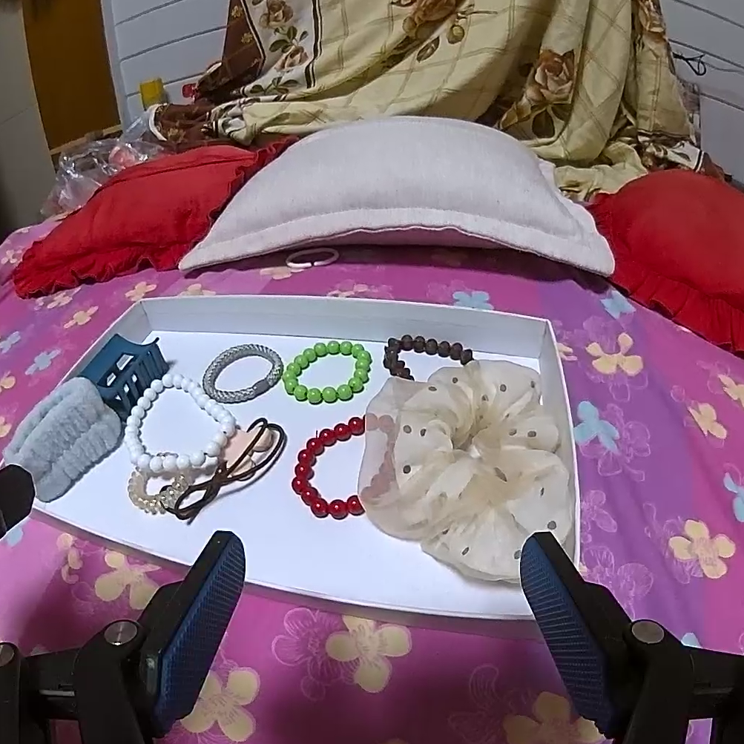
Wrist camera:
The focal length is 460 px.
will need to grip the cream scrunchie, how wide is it 9.9 cm
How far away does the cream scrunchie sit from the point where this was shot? 21.2 cm
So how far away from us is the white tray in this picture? 21.3 cm
